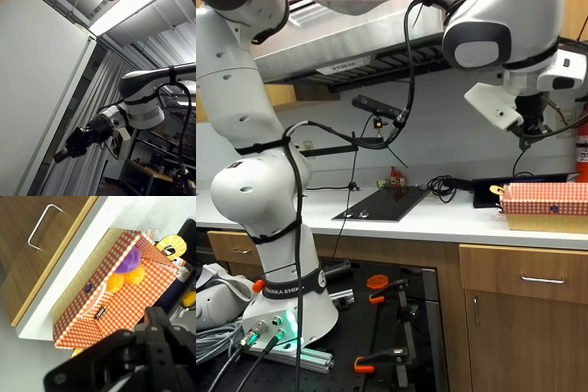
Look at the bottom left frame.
In camera coordinates, the surface at x=187, y=345 has a depth of 0.098 m.
Seen from the camera, the surface at x=109, y=344 lies at a depth of 0.110 m.
The distance from the surface at x=187, y=345 to the surface at x=69, y=284 is 0.362 m.
